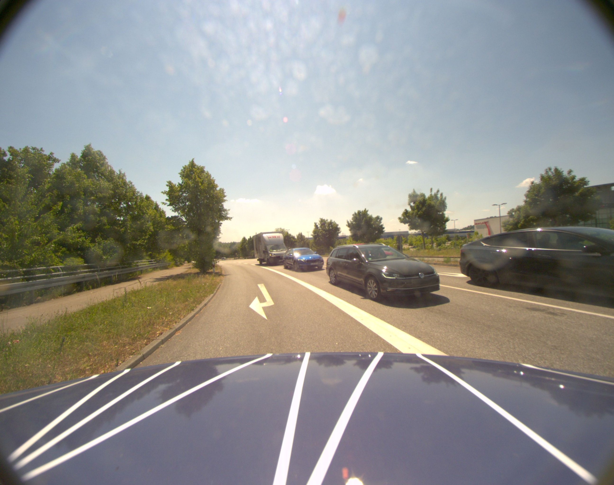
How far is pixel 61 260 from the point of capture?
9.44 meters

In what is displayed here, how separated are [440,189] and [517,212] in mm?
12648

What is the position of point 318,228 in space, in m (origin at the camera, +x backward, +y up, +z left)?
(-51.17, 3.82, -2.33)

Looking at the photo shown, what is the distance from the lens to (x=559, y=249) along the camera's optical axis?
5.52 m

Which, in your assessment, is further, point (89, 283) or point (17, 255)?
point (89, 283)

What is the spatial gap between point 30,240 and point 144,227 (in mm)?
7750

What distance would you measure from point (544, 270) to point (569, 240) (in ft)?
4.92

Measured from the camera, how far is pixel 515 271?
215 inches

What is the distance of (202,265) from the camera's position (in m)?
15.9

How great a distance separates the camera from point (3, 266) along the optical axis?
724 cm

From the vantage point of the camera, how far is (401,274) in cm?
546

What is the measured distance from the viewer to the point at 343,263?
7.28 meters

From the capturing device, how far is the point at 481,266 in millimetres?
6101

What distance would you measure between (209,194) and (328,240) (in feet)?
118

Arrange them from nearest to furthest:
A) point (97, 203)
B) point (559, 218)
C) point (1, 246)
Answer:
point (1, 246) < point (97, 203) < point (559, 218)

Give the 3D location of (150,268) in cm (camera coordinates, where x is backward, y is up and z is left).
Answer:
(-1905, -206, 1396)

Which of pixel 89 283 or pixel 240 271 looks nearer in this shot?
pixel 89 283

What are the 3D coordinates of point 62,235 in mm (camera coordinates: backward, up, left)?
(-10016, 425, 11423)

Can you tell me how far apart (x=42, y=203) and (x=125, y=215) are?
418 cm

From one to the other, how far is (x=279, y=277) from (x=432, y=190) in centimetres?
2565

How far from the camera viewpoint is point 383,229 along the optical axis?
1607 inches

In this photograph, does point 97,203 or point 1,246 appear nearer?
point 1,246

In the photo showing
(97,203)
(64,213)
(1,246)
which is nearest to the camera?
(1,246)
